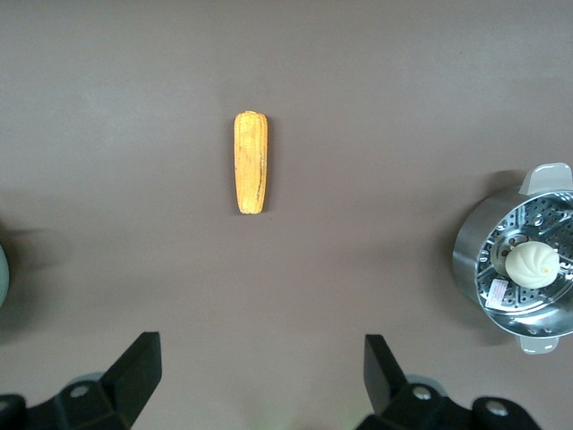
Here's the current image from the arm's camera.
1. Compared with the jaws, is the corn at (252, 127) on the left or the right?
left
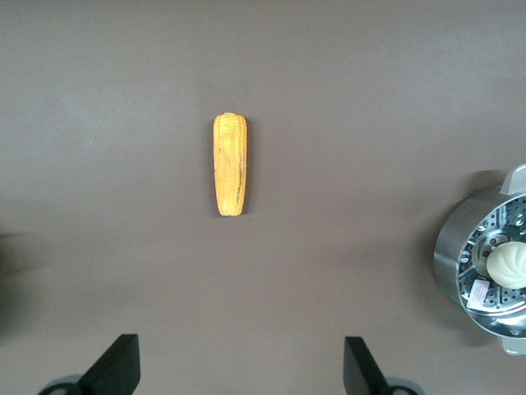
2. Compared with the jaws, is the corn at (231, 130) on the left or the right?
left
